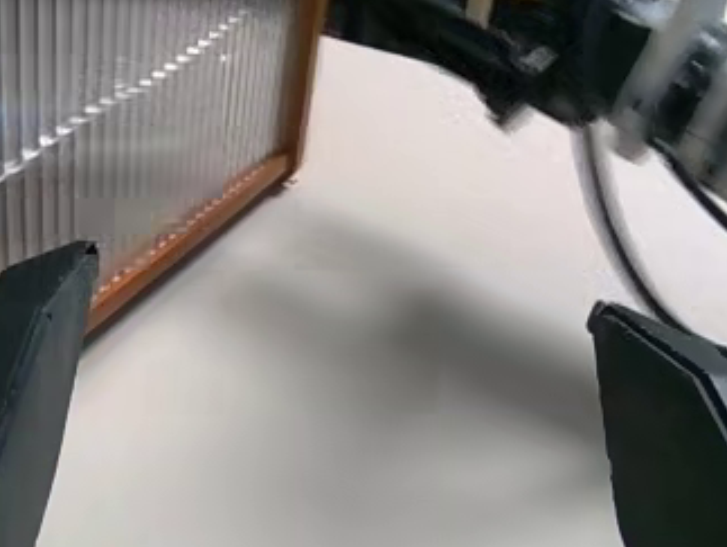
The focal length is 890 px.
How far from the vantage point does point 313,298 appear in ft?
1.227

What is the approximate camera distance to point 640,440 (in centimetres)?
10.1

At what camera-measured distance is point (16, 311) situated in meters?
0.083

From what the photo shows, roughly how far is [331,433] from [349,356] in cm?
4.4

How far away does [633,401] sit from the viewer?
0.103 m

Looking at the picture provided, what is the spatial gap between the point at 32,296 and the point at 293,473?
0.213 m

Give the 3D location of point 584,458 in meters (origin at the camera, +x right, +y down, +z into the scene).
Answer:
(0.075, 0.063, 0.312)

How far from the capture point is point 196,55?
32.4cm

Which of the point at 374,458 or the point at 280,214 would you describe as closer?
the point at 374,458

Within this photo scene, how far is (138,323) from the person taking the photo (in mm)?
341

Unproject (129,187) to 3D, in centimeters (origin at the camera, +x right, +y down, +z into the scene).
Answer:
(-8.3, -3.1, 31.0)

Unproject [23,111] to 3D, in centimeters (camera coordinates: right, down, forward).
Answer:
(-9.3, -4.5, 23.6)

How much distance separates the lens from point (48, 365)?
3.28 inches

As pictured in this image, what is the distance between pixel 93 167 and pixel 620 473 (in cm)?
21.9

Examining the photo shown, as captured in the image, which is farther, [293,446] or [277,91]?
[277,91]

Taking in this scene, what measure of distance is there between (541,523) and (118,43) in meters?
0.201

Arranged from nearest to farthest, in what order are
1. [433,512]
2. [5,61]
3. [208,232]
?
[5,61]
[433,512]
[208,232]

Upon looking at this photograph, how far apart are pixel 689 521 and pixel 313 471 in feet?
0.699

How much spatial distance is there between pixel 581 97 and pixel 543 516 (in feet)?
0.502

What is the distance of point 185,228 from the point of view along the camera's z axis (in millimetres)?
368

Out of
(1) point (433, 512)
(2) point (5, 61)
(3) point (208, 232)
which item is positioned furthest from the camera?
(3) point (208, 232)

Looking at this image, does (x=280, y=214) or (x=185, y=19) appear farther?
(x=280, y=214)

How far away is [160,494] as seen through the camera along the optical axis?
0.271m
